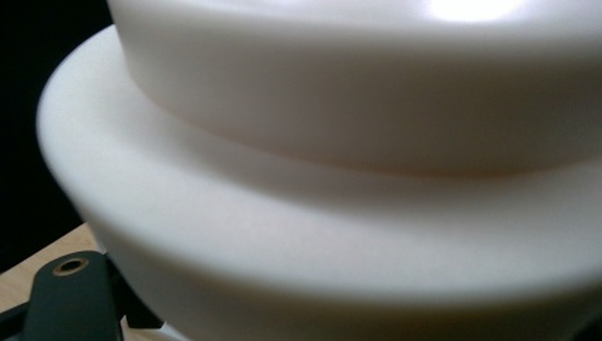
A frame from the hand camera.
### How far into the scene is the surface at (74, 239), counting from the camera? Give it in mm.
474 mm

